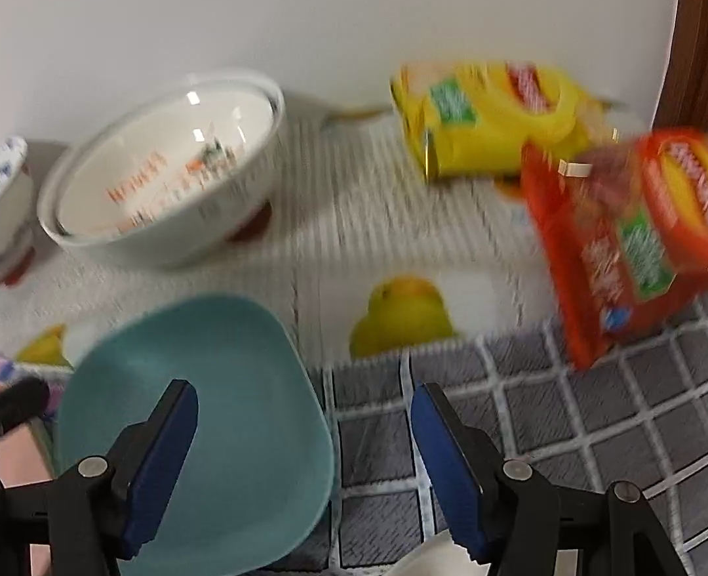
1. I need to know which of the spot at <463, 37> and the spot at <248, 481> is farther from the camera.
the spot at <463, 37>
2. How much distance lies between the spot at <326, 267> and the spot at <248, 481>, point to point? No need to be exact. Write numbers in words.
thirteen centimetres
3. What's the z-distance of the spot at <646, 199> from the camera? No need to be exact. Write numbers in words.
seventeen centimetres
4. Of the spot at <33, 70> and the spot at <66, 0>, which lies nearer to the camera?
the spot at <66, 0>
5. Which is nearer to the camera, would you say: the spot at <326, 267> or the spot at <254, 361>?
the spot at <254, 361>
